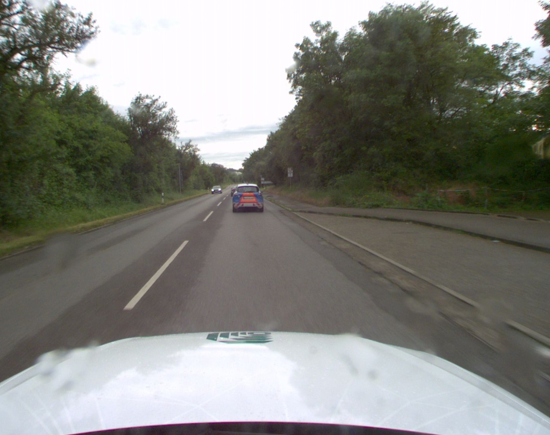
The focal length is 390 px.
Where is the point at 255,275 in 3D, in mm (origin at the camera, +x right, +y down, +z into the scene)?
(-361, 946, 6745)

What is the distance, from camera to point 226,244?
10.2 m

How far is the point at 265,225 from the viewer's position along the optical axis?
14723 mm

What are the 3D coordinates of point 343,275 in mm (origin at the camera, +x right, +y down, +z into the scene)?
(1102, 937, 6927)

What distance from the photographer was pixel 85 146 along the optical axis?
83.1ft

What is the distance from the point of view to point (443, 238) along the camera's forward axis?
33.8 feet

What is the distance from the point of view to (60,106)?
92.1 feet

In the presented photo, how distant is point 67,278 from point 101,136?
22884 millimetres

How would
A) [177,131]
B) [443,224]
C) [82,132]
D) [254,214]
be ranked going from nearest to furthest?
[443,224], [254,214], [82,132], [177,131]

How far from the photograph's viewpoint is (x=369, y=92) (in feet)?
73.3

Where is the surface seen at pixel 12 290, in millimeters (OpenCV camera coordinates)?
(-4184, 1144, 5976)

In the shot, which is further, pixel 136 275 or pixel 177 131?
pixel 177 131

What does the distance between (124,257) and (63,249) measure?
116 inches

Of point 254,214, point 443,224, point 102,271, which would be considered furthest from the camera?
point 254,214

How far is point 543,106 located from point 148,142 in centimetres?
2808

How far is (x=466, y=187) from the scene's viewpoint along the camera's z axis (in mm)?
19872

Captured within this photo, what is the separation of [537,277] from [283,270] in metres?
3.79

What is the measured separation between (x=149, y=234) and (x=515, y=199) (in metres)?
17.5

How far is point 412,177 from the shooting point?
22.7 meters

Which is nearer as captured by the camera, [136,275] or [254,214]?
[136,275]

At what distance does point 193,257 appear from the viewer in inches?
327

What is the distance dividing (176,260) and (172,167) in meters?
51.7

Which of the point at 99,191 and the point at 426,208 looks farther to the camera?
the point at 99,191
